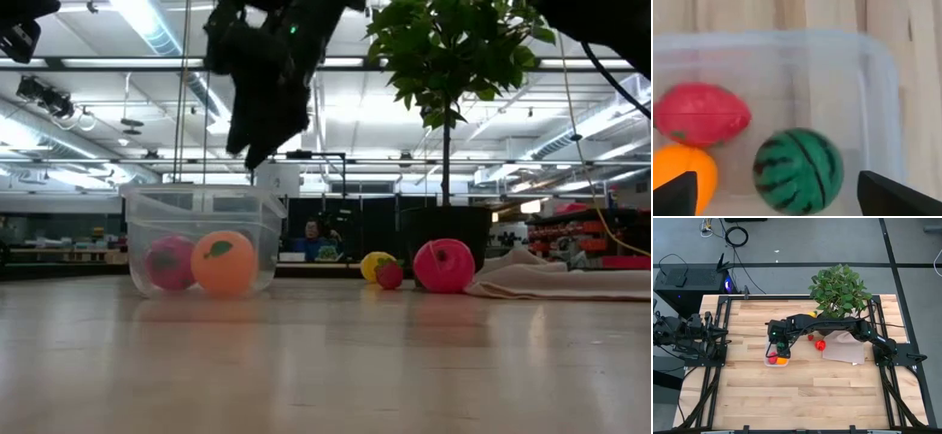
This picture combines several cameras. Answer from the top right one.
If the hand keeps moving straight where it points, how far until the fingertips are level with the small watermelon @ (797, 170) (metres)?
about 0.063 m

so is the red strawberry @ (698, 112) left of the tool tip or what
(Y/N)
Y

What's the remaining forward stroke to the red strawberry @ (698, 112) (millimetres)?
about 88 mm

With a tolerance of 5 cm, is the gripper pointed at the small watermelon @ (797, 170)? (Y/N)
Y

